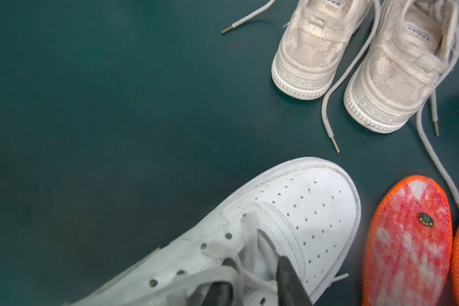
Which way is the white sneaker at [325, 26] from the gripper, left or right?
Right.
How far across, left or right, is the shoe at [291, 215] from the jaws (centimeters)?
Right by 2.4cm.
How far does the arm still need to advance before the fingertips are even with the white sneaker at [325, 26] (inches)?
Approximately 6.5in.
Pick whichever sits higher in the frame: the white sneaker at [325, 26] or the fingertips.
The white sneaker at [325, 26].
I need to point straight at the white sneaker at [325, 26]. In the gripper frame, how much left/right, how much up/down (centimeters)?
Right by 6.6cm and up by 10.7cm.
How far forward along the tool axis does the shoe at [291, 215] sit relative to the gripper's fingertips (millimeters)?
Approximately 47mm.
